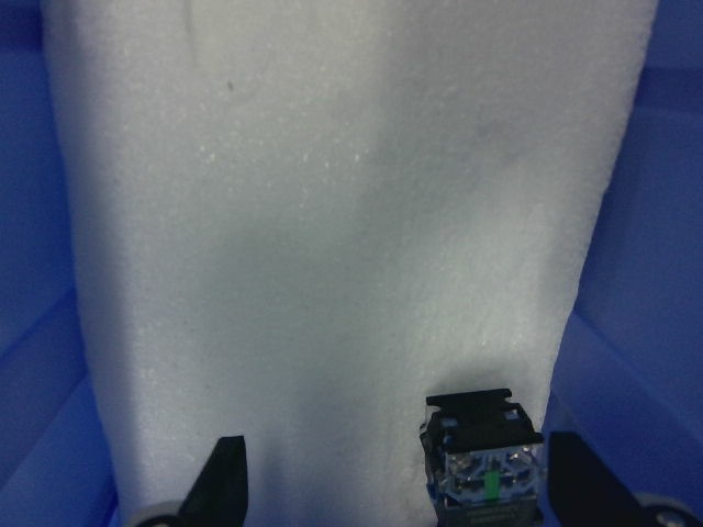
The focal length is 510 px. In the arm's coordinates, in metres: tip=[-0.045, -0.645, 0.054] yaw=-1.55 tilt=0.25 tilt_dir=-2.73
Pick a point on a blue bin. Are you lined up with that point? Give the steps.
Blue bin: at (628, 372)
Going straight down, the gripper lands at: (372, 361)
Offset right in the picture ≈ 0.088 m
Offset up in the picture ≈ 0.008 m, ignoring height (the point only appears below the landing spot because of the viewpoint)
Picture right, in the arm's axes = (cos(yaw), sin(yaw)) = (cos(-1.55), sin(-1.55)) = (0.021, -1.000)
Picture up, in the arm's axes = (-sin(yaw), cos(yaw)) = (1.000, 0.021)
Move = offset right · picture right + offset up · picture up = 0.088 · (0.021, -1.000) + 0.008 · (1.000, 0.021) = (0.010, -0.088) m
Target = tip + move = (-0.045, -0.645) + (0.010, -0.088) = (-0.035, -0.733) m
Length of the move = √(0.010² + (-0.088)²) = 0.089 m
Lined up (within 0.02 m)? 0.089 ≥ 0.02, so no
